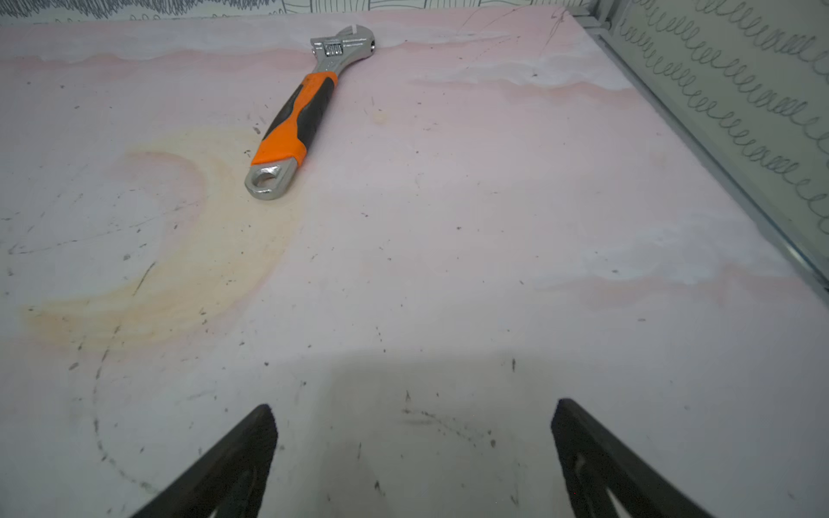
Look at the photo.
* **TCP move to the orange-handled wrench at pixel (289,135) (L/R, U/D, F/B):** 3.1 inches to the left; 2.7 inches up; 5.3 inches forward
